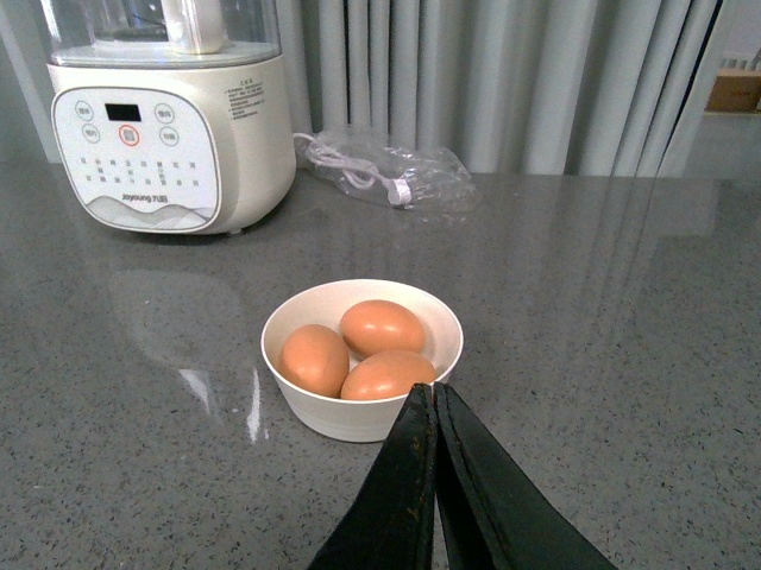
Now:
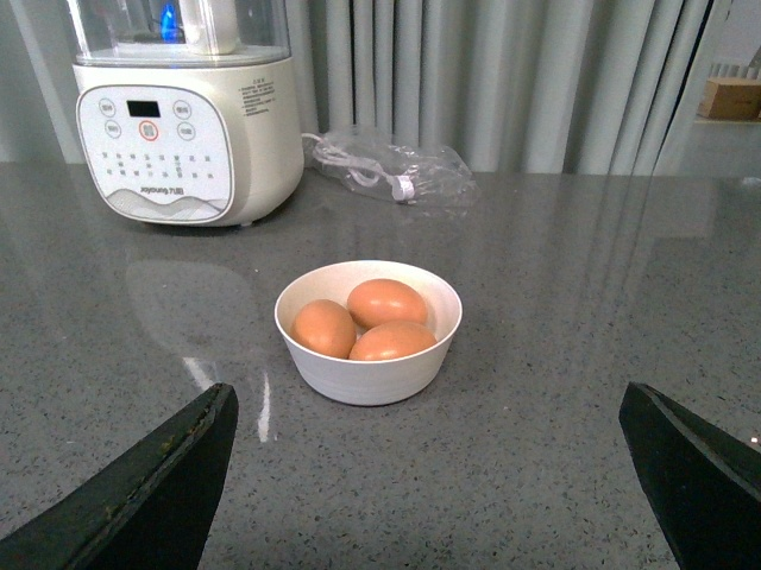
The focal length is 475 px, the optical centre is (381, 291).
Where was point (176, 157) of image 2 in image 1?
[159, 163]
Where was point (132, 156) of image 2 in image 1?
[112, 162]
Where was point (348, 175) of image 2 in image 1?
[343, 177]
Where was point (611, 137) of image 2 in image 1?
[615, 137]
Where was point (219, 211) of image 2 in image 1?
[205, 220]
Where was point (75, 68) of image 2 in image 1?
[50, 67]
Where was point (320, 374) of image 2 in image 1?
[310, 411]
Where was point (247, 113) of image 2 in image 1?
[235, 116]
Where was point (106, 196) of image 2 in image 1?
[86, 203]
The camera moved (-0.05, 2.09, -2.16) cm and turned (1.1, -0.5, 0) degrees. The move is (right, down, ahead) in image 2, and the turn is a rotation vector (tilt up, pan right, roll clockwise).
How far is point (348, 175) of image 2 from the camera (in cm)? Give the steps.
In image 1: (343, 177)
Lens distortion: small
Without the rotation = (343, 177) rotated by (-1.1, 0.5, 0) degrees = (347, 187)
Parallax in y = 187 − 175 = 12 px
Pixels from centre = 187 − 291 = -104 px
Depth = (focal length × move down − pixels from centre × move ahead) ÷ parallax = (475 × 2.09 − (-104) × (-2.16)) ÷ 12 = (992.75 − 224.64) ÷ 12 = 768.11 ÷ 12 = 64.0 cm
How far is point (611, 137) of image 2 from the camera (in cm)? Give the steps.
In image 1: (615, 137)
Lens distortion: small
Without the rotation = (615, 137) rotated by (-1.1, 0.5, 0) degrees = (619, 146)
Parallax in y = 146 − 137 = 9 px, too small to triangulate
Depth by eye ≈ 68.3 cm
